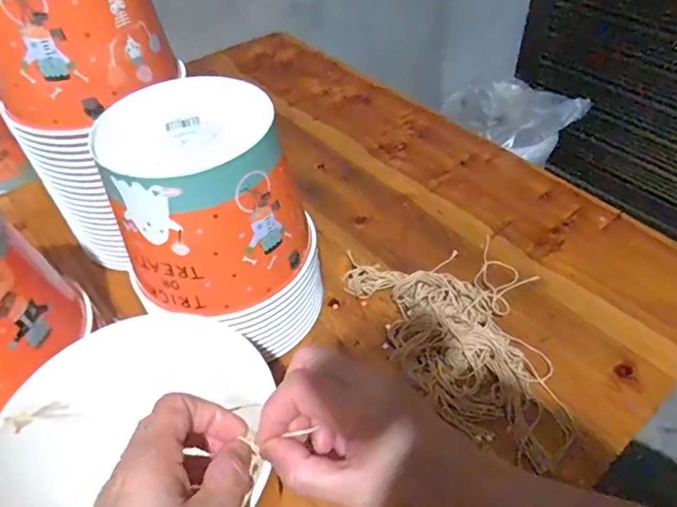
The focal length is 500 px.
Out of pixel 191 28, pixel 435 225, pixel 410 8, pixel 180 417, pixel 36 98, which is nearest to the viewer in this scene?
pixel 180 417

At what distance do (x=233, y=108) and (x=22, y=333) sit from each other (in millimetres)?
225

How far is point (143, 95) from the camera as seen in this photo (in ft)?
1.321

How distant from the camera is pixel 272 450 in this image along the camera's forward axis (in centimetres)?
26.6

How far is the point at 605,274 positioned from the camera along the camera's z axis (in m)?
0.504

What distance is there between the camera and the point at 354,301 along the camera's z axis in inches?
20.08

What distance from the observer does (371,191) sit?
2.035 feet

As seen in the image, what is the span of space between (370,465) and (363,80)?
0.677 metres

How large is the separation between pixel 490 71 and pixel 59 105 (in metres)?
1.067

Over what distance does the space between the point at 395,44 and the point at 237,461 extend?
1.191 meters

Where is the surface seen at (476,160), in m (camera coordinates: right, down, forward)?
(0.181, -0.121, 0.637)

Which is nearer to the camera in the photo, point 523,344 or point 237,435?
point 237,435

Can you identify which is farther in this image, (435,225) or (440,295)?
(435,225)

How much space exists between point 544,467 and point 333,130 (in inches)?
20.05

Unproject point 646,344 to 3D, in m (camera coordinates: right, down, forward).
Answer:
(0.286, 0.084, 0.453)

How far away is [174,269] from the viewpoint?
1.236 ft

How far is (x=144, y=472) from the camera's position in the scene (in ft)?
0.715

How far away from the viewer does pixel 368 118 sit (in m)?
0.739

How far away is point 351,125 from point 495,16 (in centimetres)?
72.9

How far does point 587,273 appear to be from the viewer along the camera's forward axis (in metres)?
0.511

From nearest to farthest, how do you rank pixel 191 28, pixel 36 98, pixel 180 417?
pixel 180 417, pixel 36 98, pixel 191 28

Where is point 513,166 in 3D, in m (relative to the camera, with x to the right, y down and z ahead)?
(0.229, -0.114, 0.636)

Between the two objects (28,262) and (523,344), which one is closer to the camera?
(28,262)
